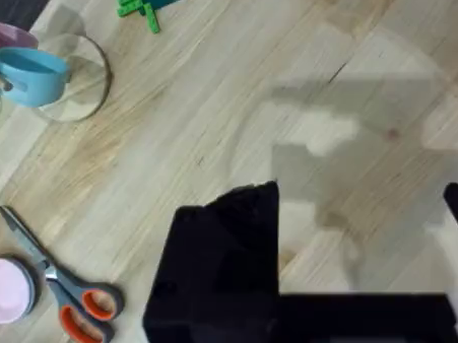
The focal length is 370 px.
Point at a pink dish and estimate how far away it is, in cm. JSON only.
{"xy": [0, 287], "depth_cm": 44.9}
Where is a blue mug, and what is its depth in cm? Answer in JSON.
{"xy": [34, 69], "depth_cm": 32.2}
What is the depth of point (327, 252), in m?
0.390
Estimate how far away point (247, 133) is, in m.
0.399
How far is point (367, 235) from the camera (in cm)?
38.3
